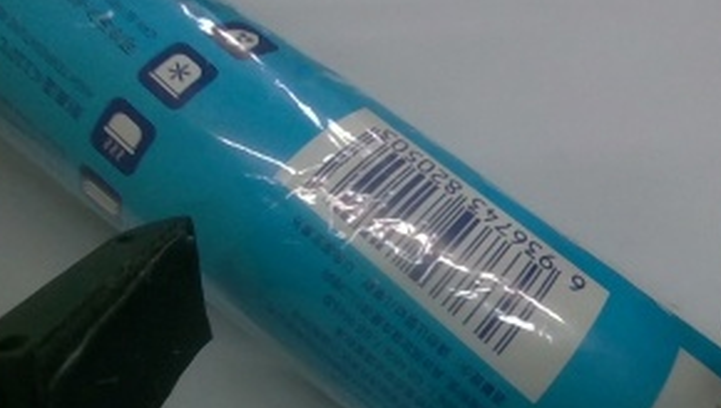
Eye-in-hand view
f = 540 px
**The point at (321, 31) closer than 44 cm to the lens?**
yep

